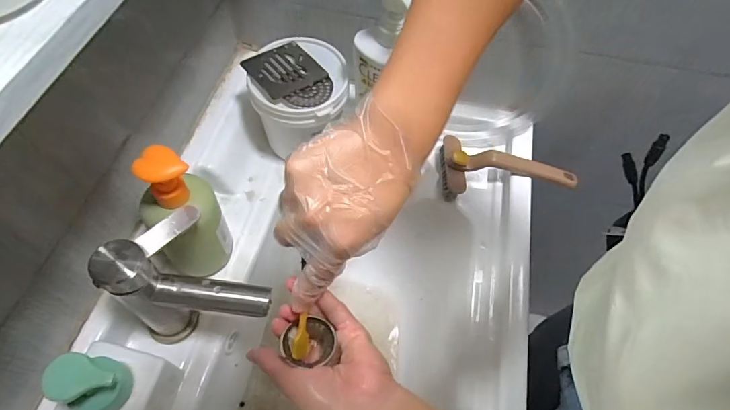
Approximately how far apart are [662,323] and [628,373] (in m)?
0.029

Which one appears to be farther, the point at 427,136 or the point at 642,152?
the point at 642,152

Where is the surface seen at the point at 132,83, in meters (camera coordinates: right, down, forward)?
(-0.336, -0.175, 0.617)

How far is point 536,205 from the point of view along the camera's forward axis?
0.704 metres

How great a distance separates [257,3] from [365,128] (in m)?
0.417

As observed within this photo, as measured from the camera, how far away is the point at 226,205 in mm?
568

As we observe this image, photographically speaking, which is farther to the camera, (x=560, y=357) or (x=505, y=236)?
(x=505, y=236)

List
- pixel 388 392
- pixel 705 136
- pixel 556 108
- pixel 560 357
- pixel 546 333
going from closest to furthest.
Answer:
pixel 705 136, pixel 388 392, pixel 560 357, pixel 556 108, pixel 546 333

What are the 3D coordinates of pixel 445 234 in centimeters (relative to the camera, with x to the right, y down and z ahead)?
(11.3, 4.1, 59.4)

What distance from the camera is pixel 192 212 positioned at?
38.9cm

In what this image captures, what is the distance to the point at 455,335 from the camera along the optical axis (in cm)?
57.1

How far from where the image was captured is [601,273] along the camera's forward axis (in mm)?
419

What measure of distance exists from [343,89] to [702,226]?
407 millimetres

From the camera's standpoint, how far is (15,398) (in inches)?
14.50

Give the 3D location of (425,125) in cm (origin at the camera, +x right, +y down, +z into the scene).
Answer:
(3.7, -4.9, 26.2)

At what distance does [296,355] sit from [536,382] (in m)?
0.548

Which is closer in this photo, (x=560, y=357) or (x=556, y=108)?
(x=560, y=357)

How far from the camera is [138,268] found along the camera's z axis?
0.364m

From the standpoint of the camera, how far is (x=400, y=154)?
10.34 inches

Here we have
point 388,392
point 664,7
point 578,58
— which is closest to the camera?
point 388,392

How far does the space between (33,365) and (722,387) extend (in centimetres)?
49.1

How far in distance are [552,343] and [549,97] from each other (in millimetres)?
390

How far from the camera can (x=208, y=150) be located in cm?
55.9
